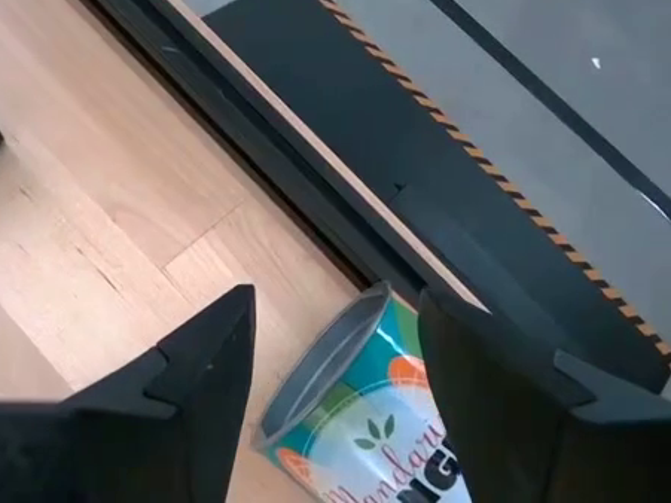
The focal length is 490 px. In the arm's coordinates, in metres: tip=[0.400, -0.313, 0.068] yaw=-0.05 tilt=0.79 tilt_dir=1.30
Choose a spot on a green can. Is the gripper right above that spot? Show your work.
Green can: pixel (350, 433)
Where the gripper would land: (280, 367)
Offset right in the image ≈ 0.007 m
Offset up in the image ≈ -0.023 m
Image right, in the arm's axes = (cos(yaw), sin(yaw)) = (cos(-0.05), sin(-0.05)) = (0.999, -0.050)
Image up, in the arm's axes = (-sin(yaw), cos(yaw)) = (0.050, 0.999)
Move = offset right · image right + offset up · image up = 0.007 · (0.999, -0.050) + (-0.023) · (0.050, 0.999) = (0.006, -0.023) m
Target = tip + move = (0.400, -0.313) + (0.006, -0.023) = (0.406, -0.336) m
Length of the move = √(0.006² + (-0.023)²) = 0.024 m
Lined up (within 0.02 m)? 0.024 ≥ 0.02, so no
